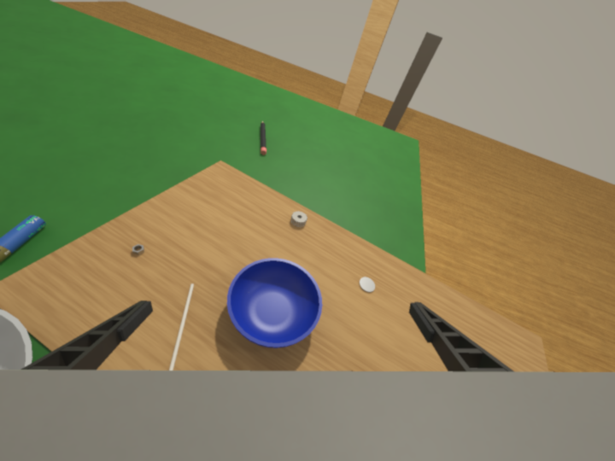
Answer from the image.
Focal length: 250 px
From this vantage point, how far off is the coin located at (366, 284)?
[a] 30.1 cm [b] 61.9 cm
a

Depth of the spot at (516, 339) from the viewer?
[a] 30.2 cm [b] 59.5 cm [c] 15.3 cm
a

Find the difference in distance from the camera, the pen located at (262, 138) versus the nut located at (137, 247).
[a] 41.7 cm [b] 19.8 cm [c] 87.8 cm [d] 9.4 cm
b

